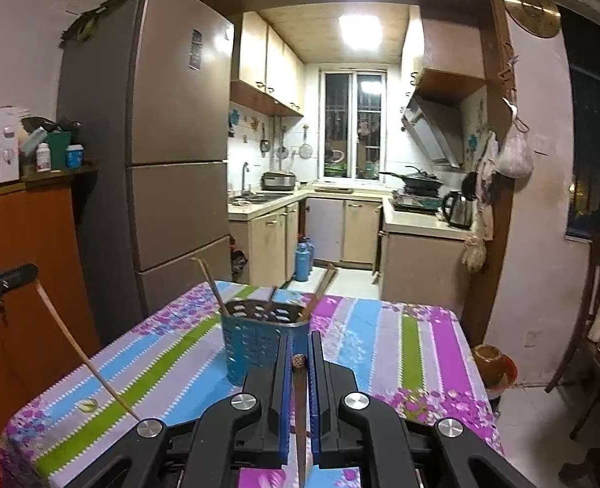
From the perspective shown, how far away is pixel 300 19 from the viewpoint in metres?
2.015

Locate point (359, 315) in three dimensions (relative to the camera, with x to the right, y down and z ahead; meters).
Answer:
(0.153, 0.182, 0.761)

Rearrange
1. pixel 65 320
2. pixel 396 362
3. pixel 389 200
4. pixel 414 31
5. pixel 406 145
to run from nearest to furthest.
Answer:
pixel 396 362
pixel 65 320
pixel 414 31
pixel 389 200
pixel 406 145

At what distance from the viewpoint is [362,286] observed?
279.9cm

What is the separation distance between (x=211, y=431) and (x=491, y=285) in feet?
5.193

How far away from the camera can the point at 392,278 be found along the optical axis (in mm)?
1675

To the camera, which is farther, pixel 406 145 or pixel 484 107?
pixel 406 145

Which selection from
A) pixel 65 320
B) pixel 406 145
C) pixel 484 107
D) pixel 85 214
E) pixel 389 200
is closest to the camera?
pixel 65 320

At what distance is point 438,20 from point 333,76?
2173 millimetres

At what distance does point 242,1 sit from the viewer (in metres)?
1.327

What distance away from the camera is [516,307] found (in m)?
1.240

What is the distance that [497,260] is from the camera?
1.254 meters

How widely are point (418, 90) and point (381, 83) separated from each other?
161.8 cm

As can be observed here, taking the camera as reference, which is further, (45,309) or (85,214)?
(85,214)

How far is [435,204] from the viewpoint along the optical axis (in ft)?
6.568

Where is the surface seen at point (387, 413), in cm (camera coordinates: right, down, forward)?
(2.2, 4.2, 6.6)

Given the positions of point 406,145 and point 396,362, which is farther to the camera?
point 406,145

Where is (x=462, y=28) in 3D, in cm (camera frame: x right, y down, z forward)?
(89.8, -121.2, 121.6)

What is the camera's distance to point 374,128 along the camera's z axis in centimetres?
336.9

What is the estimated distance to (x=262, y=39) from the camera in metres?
1.996

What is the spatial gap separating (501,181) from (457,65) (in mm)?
685

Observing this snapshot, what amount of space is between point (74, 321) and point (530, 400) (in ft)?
7.288

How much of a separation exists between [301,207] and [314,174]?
62.6cm
